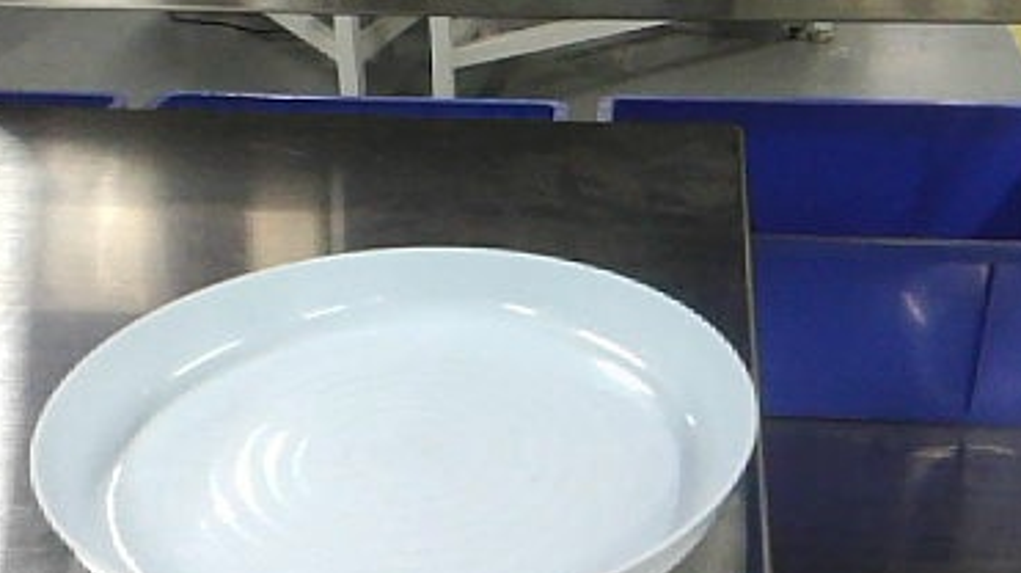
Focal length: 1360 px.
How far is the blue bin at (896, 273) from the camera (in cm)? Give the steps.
Real size ≈ 25.5 cm
Edges: (893, 419), (900, 102)
Apparent size = √((900 - 893)² + (419 - 102)²) = 317 px
Distance from the camera = focal length × real size / apparent size = 1360 × 25.5 / 317 = 109.4 cm
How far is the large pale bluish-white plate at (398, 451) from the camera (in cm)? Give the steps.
Real size ≈ 17.6 cm
Edges: (45, 510), (751, 394)
Apparent size = √((751 - 45)² + (510 - 394)²) = 715 px
Distance from the camera = focal length × real size / apparent size = 1360 × 17.6 / 715 = 33.5 cm
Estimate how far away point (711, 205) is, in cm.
51.4
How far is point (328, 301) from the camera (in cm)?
42.7
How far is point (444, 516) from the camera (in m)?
0.34
